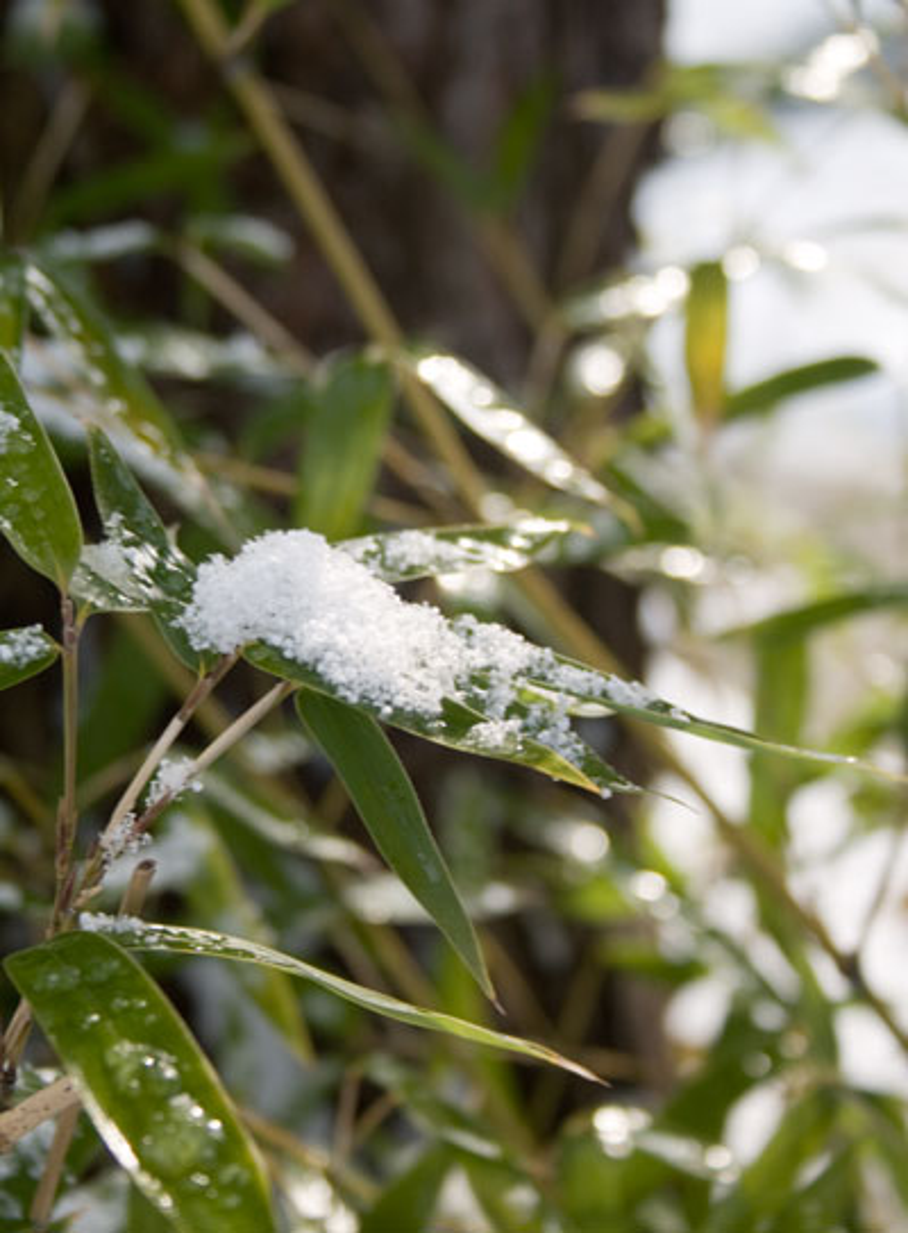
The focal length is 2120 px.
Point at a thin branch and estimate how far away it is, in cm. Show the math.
Pixel: (69, 761)
Endpoints: (55, 932), (71, 600)
Span in pixels = √((71 − 55)² + (932 − 600)²) = 332 px
Actual span ≈ 5.7 cm
Distance from the camera = focal length × actual span / span in pixels = 2120 × 5.7 / 332 = 36.4 cm
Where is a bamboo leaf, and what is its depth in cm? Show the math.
Pixel: (318, 977)
Endpoints: (82, 913), (595, 1077)
Span in pixels = √((595 − 82)² + (1077 − 913)²) = 539 px
Actual span ≈ 9.2 cm
Distance from the camera = focal length × actual span / span in pixels = 2120 × 9.2 / 539 = 36.2 cm
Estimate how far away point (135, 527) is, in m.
0.385
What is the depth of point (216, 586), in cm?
36.9
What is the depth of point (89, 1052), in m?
0.344
